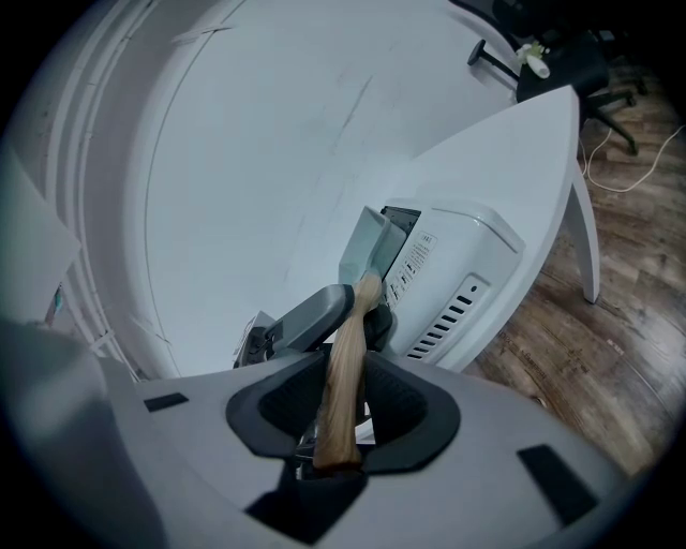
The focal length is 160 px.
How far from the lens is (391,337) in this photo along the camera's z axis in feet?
0.517

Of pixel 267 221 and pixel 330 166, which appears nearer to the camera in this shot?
pixel 330 166

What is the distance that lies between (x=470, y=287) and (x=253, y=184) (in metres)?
0.817

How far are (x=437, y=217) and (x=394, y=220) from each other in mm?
130

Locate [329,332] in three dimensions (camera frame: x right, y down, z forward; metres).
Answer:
(-0.011, 0.042, 0.109)

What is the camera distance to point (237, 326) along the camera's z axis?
0.912 meters

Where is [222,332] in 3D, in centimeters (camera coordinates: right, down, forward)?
(-86.1, 41.9, 94.1)

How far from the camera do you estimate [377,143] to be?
0.552 m

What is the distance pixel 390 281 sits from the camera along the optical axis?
0.646ft

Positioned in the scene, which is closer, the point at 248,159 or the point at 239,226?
the point at 248,159

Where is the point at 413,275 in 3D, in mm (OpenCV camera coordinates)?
(68, 2, 157)

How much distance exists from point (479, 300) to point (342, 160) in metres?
0.678

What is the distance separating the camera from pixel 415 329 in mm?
142

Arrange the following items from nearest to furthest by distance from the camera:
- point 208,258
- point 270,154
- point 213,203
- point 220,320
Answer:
point 270,154, point 213,203, point 208,258, point 220,320

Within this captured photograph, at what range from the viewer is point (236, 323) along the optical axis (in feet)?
2.956

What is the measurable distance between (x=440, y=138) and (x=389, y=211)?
59.7 cm

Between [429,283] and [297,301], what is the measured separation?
0.786m

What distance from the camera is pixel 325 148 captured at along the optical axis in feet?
1.845

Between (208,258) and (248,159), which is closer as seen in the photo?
(248,159)

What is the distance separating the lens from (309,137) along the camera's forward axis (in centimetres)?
54.3

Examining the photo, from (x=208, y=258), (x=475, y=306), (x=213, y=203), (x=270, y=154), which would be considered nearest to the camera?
(x=475, y=306)

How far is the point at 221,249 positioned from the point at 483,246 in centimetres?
97.8

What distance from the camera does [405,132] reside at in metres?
0.527
